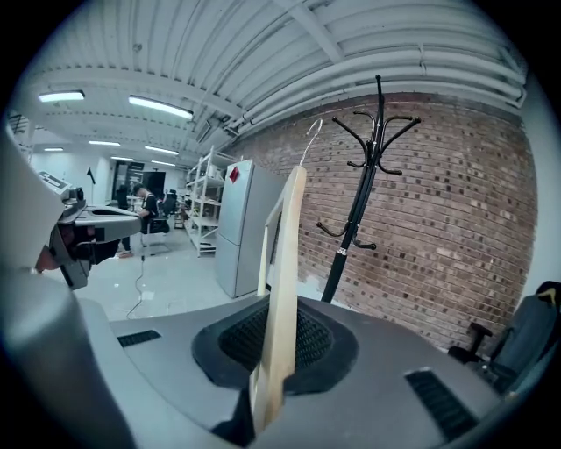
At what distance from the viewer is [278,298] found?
84 millimetres

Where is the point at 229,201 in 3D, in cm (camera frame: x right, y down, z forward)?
(-58.1, -29.5, 140.1)

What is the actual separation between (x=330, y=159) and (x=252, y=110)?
58.06 inches

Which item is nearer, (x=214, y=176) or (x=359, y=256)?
(x=359, y=256)

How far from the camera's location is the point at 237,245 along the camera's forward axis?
1.29m

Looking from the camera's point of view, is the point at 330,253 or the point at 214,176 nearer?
the point at 330,253

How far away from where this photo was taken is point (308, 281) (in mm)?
1400

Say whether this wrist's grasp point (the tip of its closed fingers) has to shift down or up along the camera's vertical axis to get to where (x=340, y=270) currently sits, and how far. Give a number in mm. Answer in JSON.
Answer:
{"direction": "down", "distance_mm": 129}

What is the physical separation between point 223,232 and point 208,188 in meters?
2.50

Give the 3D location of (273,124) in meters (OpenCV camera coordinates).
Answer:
(-0.144, -1.785, 1.934)

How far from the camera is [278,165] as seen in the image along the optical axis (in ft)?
5.83

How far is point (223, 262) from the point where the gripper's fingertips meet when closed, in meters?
1.56

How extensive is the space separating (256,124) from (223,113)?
103.1cm

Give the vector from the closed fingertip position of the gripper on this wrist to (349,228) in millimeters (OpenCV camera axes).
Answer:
(284, -50, 398)

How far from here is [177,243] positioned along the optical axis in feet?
8.08

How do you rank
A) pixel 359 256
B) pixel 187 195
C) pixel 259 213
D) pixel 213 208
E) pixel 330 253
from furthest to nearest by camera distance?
1. pixel 187 195
2. pixel 213 208
3. pixel 259 213
4. pixel 330 253
5. pixel 359 256

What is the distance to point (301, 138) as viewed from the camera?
1.52 m

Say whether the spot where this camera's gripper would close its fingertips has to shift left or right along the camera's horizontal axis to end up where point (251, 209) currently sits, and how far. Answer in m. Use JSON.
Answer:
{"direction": "left", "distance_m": 0.297}

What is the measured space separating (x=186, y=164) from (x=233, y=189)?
4842 millimetres

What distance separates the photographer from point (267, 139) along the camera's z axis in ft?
6.53

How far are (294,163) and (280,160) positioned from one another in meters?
0.26

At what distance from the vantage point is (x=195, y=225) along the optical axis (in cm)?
303.9

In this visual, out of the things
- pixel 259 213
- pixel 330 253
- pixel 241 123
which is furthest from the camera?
pixel 241 123

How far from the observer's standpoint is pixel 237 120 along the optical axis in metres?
1.92

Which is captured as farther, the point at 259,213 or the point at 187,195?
the point at 187,195

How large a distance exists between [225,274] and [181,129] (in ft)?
13.56

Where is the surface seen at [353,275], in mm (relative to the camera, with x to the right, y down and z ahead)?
(658, 437, 1081)
